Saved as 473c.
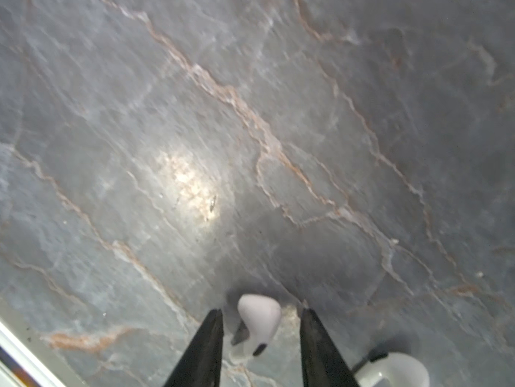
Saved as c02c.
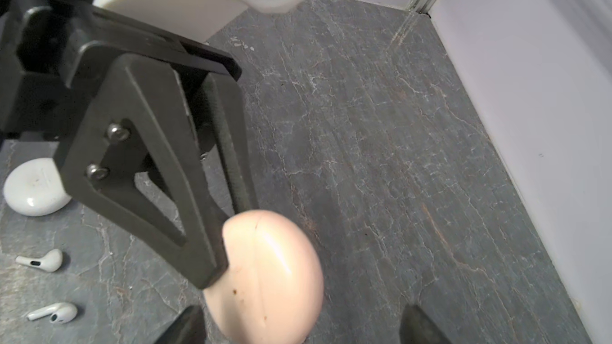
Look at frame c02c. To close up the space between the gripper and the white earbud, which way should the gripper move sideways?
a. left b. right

a. left

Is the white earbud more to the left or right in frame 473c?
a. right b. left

a. right

